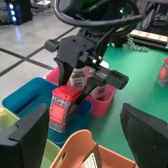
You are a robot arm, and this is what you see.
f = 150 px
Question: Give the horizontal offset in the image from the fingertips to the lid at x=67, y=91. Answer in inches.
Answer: Left: 0.7 inches.

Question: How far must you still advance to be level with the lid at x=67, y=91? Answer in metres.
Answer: 0.190 metres.

